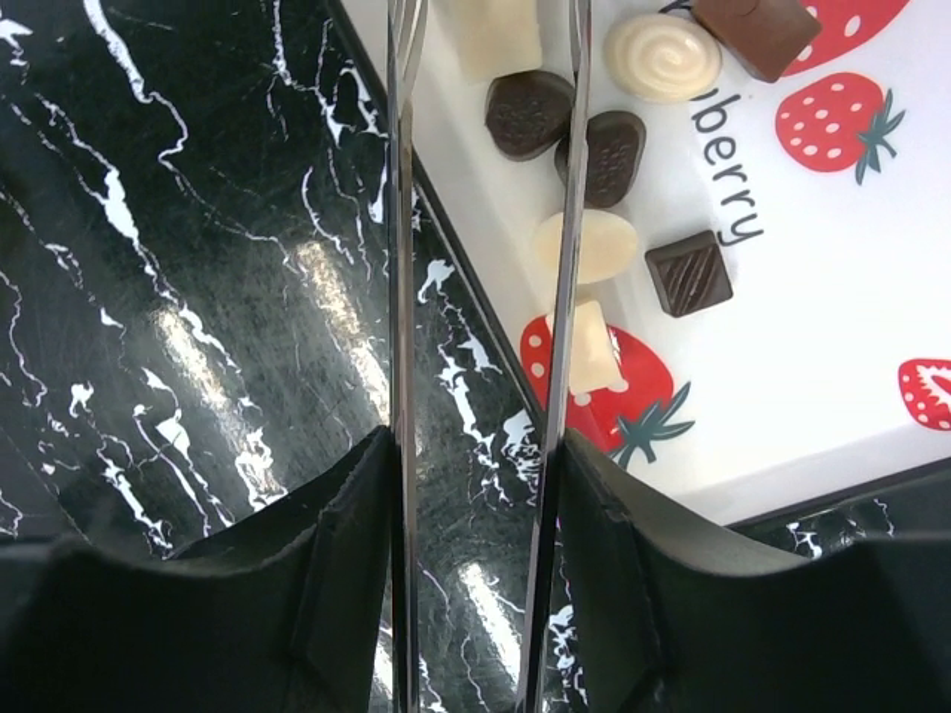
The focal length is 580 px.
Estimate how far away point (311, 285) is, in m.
0.247
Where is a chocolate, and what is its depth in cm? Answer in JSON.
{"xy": [688, 271], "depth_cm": 21.3}
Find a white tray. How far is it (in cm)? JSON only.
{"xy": [791, 364], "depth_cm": 23.8}
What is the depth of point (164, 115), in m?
0.224
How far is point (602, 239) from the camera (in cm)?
21.0
